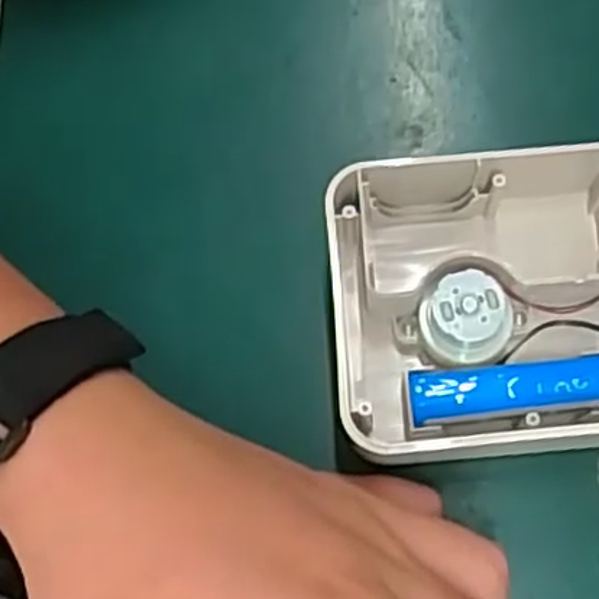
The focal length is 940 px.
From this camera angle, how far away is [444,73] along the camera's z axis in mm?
372

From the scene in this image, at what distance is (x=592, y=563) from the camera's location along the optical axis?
315 millimetres

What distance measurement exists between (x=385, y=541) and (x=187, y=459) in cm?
6.2

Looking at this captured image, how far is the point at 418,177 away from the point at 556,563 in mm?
139

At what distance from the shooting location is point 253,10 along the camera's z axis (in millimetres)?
386

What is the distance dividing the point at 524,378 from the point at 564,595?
0.075 metres

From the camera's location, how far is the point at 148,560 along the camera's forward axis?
0.247 meters

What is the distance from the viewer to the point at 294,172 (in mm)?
368

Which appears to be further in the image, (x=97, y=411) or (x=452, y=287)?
(x=452, y=287)

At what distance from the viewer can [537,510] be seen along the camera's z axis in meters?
0.321

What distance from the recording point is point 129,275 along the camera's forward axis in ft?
1.223

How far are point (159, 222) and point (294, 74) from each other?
0.080 metres

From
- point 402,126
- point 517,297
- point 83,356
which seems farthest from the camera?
point 402,126

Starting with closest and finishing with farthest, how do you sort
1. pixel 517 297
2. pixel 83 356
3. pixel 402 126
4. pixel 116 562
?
pixel 116 562
pixel 83 356
pixel 517 297
pixel 402 126

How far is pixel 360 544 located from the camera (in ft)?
0.882

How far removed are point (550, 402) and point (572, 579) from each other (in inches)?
2.49

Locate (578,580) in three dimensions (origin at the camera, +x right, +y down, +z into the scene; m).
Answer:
(0.093, 0.094, 0.314)

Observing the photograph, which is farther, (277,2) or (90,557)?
(277,2)

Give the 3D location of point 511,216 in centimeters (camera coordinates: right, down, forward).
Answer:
(7.9, -3.1, 34.5)

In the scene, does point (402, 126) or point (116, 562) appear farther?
point (402, 126)

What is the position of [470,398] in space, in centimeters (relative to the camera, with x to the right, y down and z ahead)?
(5.6, 3.2, 30.6)

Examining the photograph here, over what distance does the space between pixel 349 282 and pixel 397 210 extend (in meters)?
0.032

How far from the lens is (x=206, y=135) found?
378mm
